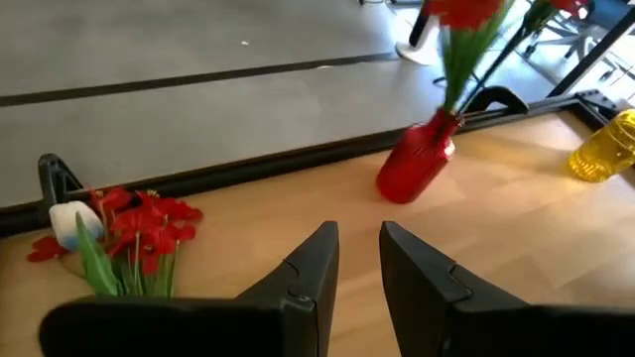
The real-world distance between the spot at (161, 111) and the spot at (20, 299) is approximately 154.0 cm.
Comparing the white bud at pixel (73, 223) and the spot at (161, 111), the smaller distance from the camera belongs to the white bud at pixel (73, 223).
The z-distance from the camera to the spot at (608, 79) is 225.8 cm.
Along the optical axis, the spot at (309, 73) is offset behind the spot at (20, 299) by 177.1 cm.
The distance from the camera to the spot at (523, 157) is 49.6 cm.
